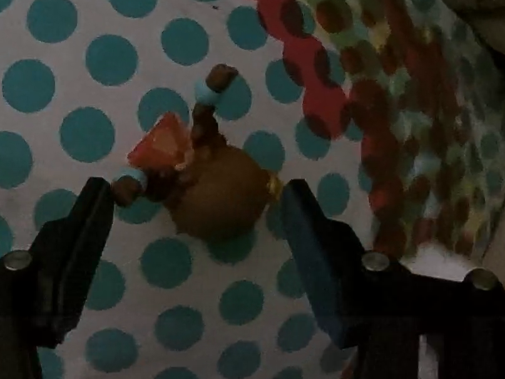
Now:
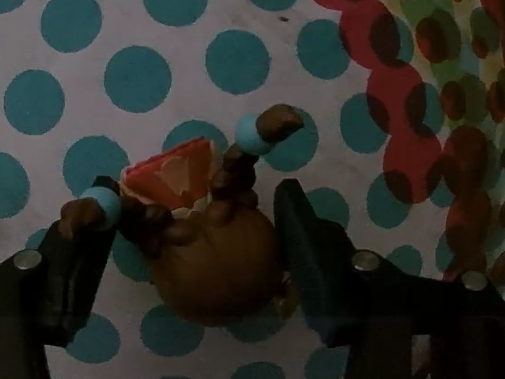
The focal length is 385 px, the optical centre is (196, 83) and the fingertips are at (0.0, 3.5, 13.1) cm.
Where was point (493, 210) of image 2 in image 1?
[399, 143]
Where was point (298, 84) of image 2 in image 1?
[232, 54]
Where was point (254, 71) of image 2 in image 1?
[198, 47]
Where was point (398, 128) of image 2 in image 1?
[310, 83]
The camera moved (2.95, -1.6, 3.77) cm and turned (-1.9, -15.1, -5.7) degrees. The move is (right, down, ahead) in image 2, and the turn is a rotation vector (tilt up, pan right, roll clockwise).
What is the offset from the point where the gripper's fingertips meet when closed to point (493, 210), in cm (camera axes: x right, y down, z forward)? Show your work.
In image 1: (399, 143)
Lens distortion: too large to triangulate
Estimated depth ≈ 14.0 cm
Right of the camera ≈ 14.6 cm
Down from the camera ≈ 6.2 cm
From the fingertips = (right, down, depth) - fingertips = (14.6, 6.2, 14.0) - (0.0, 3.5, 13.1) = (14.6, 2.7, 0.9) cm
Between the fingers? no
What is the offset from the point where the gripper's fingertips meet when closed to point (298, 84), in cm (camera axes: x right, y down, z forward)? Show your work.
In image 1: (232, 54)
Lens distortion: small
Without the rotation = (232, 54) rotated by (1.9, 15.1, 5.7) degrees = (343, 48)
Parallax in x = 343 - 298 = 45 px
Pixels from centre = 343 - 196 = 147 px
Depth = (focal length · move right - pixels from centre · move ahead) / parallax = (385 · 2.95 - 147 · 3.77) / 45 = (1135.75 - 554.19) / 45 = 581.56 / 45 = 12.9 cm
Right of the camera = (x - centre x) · depth / focal length = (298 - 196) · 12.9 / 385 = 3.4 cm
Down from the camera = (y - centre y) · depth / focal length = (84 - 83) · 12.9 / 385 = 0.0 cm
From the fingertips = (right, down, depth) - fingertips = (3.4, 0.0, 12.9) - (0.0, 3.5, 13.1) = (3.4, -3.5, -0.2) cm
Between the fingers? no
